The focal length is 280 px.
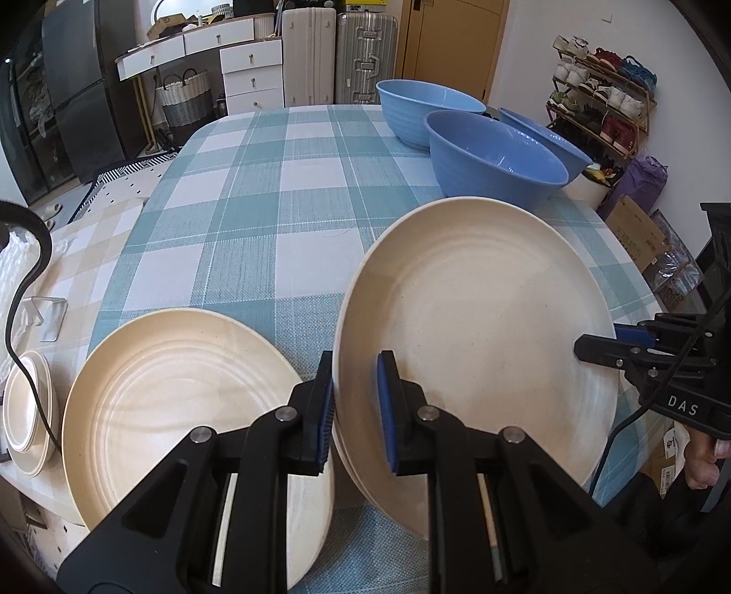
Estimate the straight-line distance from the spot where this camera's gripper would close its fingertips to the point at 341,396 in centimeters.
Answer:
2.3

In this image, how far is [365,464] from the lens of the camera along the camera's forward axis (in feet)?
0.34

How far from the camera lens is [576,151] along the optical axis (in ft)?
1.25

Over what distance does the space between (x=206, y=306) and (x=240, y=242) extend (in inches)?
3.48

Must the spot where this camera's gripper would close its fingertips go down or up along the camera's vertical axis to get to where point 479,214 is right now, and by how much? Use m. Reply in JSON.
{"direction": "up", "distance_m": 0.082}

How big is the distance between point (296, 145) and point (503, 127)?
35.4 centimetres

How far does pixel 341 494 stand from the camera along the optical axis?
0.15 meters

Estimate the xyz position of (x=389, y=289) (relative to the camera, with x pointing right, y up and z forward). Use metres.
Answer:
(0.017, -0.001, 0.156)

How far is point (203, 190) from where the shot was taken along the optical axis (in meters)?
0.36

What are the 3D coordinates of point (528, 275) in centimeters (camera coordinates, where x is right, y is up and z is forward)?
(11.9, 0.8, 17.4)

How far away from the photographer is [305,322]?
9.41 inches

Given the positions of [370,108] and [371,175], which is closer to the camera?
[371,175]

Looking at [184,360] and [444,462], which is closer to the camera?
[444,462]

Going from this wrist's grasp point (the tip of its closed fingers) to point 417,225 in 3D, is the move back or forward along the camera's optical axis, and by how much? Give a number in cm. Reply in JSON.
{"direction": "forward", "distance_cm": 2.9}

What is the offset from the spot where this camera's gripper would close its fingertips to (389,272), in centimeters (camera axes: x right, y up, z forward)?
(1.7, 4.3, 2.5)

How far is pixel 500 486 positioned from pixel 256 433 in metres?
0.07

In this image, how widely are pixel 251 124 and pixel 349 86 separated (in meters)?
1.60

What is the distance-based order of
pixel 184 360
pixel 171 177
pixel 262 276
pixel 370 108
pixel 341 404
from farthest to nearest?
pixel 370 108, pixel 171 177, pixel 262 276, pixel 184 360, pixel 341 404

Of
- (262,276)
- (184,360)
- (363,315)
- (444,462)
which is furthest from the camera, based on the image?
(262,276)

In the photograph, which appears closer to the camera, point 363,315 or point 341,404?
point 341,404

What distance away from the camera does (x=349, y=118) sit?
0.55 meters

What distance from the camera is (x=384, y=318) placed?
151 mm

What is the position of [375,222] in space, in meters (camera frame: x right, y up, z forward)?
(0.018, 0.077, 0.327)

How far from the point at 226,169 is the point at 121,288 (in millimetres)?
253

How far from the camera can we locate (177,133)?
5.408 feet

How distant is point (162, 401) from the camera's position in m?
0.17

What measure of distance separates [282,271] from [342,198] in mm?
139
